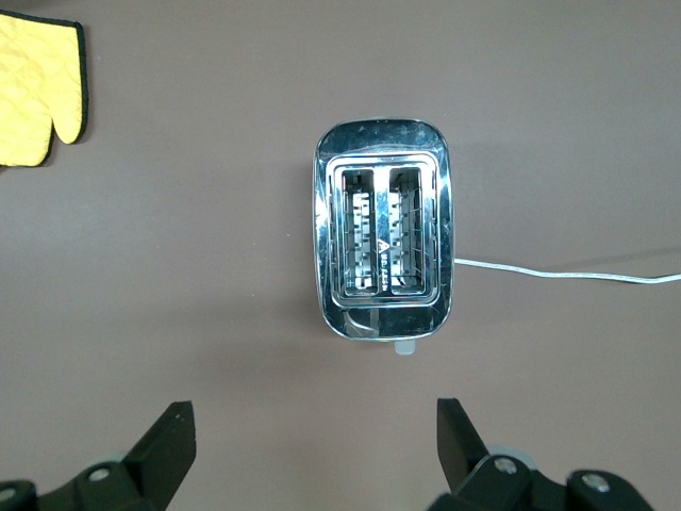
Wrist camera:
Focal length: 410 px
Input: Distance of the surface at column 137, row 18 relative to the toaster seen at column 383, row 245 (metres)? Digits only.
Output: 0.541
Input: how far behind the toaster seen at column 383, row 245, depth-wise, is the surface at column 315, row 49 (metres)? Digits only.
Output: 0.167
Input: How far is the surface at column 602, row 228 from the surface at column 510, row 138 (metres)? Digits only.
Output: 0.195
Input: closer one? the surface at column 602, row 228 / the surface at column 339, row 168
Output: surface at column 339, row 168
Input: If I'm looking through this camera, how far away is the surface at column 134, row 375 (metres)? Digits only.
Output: 0.673
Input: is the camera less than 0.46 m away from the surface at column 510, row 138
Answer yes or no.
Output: no
